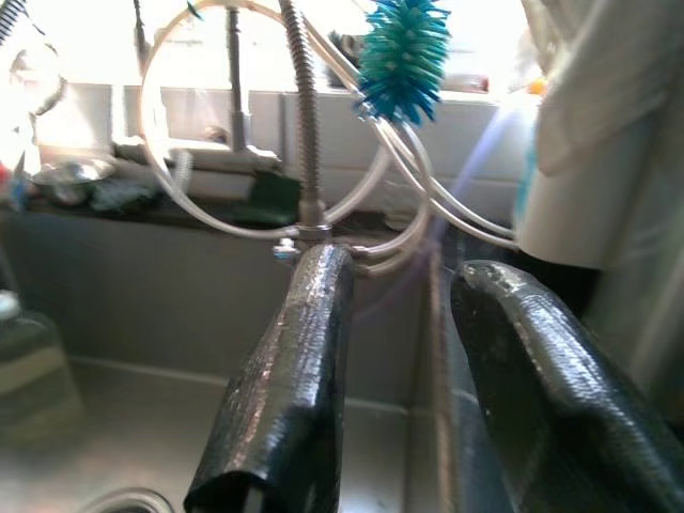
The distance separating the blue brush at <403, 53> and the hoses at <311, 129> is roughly 77 mm.
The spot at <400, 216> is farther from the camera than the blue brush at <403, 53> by 174 mm.
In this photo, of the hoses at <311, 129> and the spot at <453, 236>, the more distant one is the spot at <453, 236>.
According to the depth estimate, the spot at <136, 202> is 478 mm from the camera.
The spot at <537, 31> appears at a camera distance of 314 mm.
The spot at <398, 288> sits 432 mm from the camera.
